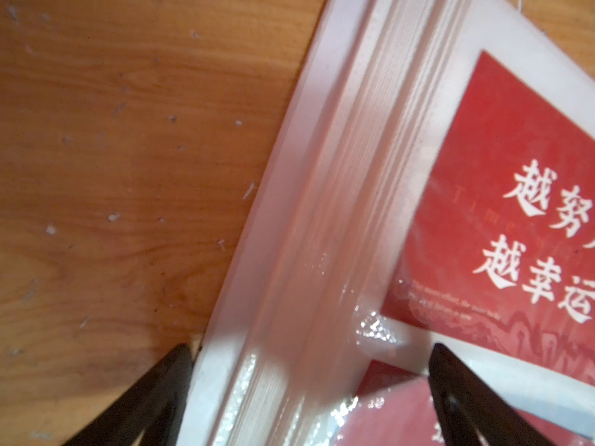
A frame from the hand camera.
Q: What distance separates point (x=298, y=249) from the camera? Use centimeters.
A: 9.7 centimeters
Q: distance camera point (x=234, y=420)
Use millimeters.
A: 99 millimeters
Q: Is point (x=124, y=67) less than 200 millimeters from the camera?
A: Yes
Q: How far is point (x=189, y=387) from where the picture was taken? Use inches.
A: 3.8 inches
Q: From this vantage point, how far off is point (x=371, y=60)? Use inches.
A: 3.5 inches
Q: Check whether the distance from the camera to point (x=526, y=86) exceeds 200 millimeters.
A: No
